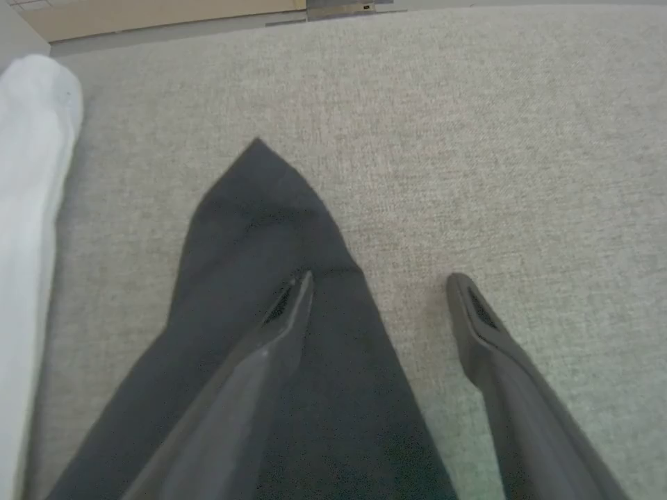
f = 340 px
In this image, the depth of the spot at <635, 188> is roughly ten centimetres.
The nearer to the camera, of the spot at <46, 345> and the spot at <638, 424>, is the spot at <638, 424>.
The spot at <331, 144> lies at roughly eleven centimetres from the camera.
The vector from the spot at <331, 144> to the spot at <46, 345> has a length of ten centimetres.
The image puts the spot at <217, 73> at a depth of thirteen centimetres.
